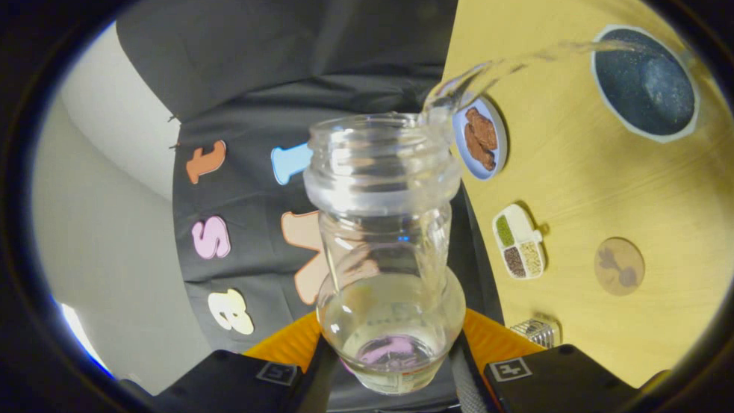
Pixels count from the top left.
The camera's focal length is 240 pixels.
Please determine how far apart the yellow wooden table @ (x=585, y=178) and point (x=540, y=95) are. Measure in inches. No need to be exact. Leave out the unit. Answer: 5
Please determine how far apart point (x=261, y=289) and point (x=479, y=151) are. Measure in inches. No need to be exact. Leave out the unit. Answer: 33
Please determine how far apart point (x=281, y=286) and point (x=222, y=194) are. Measure in inches. No need to be exact. Leave out the unit. Answer: 20
Please determine how far apart point (x=260, y=244) and point (x=522, y=328) are. Measure in inches. No need to be exact. Leave out the unit. Answer: 33
How far into the scene is the yellow wooden table @ (x=585, y=178), counting from the camera, in inches? No need to be exact. Leave out the unit. Answer: 8
